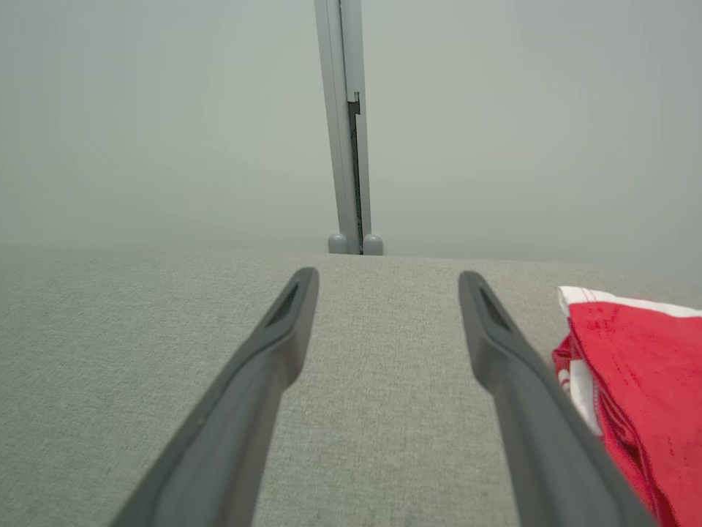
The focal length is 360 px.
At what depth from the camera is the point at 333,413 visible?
229mm

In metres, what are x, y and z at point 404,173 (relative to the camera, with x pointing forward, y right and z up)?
(0.624, 0.094, 0.160)

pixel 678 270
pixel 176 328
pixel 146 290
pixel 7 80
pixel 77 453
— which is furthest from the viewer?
pixel 7 80

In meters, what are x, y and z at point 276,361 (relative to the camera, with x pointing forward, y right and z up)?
(0.080, -0.016, -0.021)

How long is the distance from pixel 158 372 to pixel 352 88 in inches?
19.33

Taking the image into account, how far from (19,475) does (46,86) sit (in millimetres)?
752

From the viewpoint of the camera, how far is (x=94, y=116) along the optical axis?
704 mm

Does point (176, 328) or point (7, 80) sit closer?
point (176, 328)

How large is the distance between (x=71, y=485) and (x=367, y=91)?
0.565 meters

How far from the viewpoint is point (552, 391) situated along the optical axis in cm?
6.5

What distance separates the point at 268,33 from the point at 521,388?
64.1 cm

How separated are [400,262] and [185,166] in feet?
1.694

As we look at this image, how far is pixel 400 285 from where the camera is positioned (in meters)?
0.352

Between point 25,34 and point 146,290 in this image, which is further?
point 25,34

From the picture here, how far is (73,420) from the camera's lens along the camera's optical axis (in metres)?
0.244

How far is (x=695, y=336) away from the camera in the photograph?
169mm

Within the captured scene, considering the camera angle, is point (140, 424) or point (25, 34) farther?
point (25, 34)

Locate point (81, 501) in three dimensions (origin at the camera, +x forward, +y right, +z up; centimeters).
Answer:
(19.9, -14.2, -12.6)

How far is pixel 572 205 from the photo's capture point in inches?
22.85

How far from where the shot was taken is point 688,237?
21.99 inches

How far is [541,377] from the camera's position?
0.068 m

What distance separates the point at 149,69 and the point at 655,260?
3.129 feet

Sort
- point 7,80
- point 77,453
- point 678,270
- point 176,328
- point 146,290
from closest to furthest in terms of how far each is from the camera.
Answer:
point 77,453 → point 176,328 → point 146,290 → point 678,270 → point 7,80
